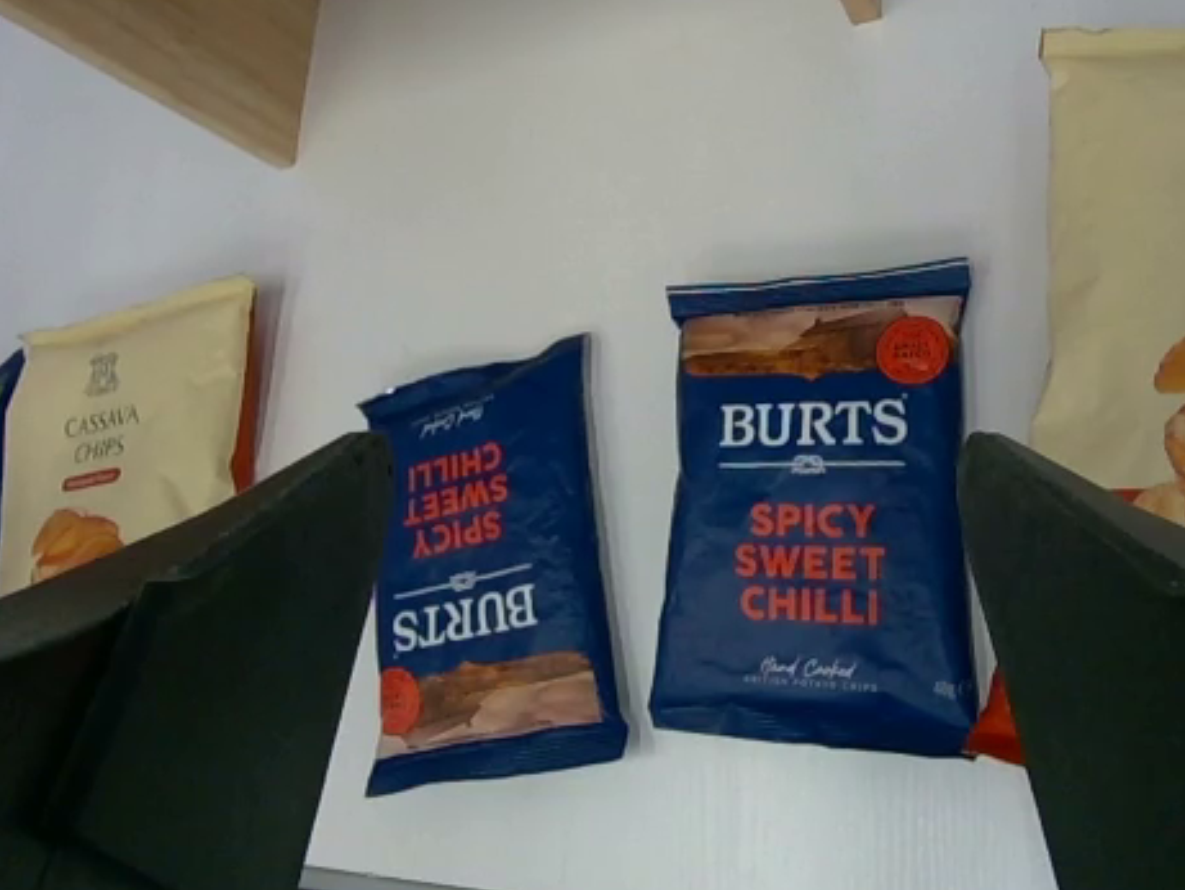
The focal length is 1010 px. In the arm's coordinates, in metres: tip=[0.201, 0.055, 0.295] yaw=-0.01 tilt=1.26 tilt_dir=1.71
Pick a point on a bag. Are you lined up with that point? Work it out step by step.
Bag: pixel (816, 580)
Spot straight below the gripper: (996, 601)
Error right in the image ≈ -0.066 m
Error up in the image ≈ 0.009 m
Image right, in the arm's axes = (cos(yaw), sin(yaw)) = (cos(-0.01), sin(-0.01)) = (1.000, -0.010)
Image up, in the arm's axes = (-sin(yaw), cos(yaw)) = (0.010, 1.000)
Move = error right × image right + error up × image up = -0.066 × (1.000, -0.010) + 0.009 × (0.010, 1.000) = (-0.066, 0.010) m
New position = tip + move = (0.201, 0.055) + (-0.066, 0.010) = (0.135, 0.065) m
Distance to move = √((-0.066)² + 0.010²) = 0.067 m
Lined up (within 0.02 m)? 0.067 ≥ 0.02, so no
